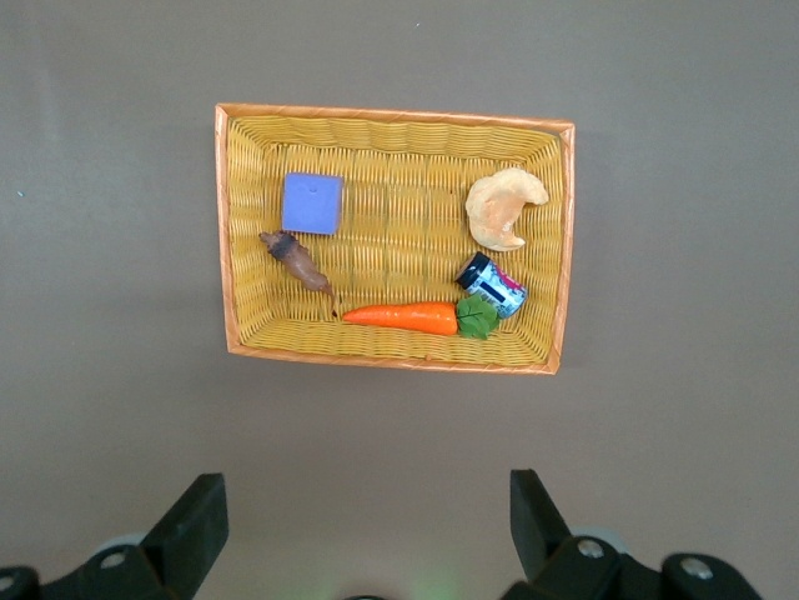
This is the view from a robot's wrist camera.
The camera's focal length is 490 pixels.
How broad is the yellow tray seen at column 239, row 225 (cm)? About 39.6 cm.
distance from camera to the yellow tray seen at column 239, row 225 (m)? 0.561 m, roughly.
